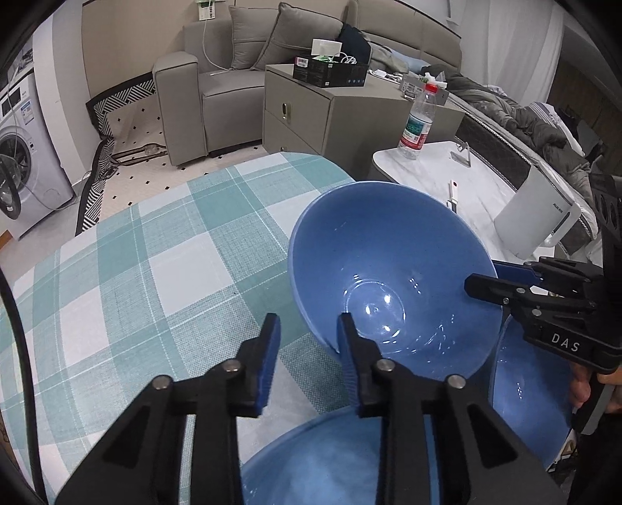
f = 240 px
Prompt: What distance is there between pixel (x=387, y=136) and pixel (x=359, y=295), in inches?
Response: 24.5 inches

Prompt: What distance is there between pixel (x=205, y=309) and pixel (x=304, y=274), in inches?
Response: 4.2 inches

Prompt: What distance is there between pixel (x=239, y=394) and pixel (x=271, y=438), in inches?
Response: 5.0 inches

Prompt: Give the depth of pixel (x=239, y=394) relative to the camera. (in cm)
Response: 6.6 centimetres

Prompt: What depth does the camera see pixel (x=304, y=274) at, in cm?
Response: 16.3 centimetres

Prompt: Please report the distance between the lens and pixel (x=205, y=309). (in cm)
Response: 20.1 centimetres

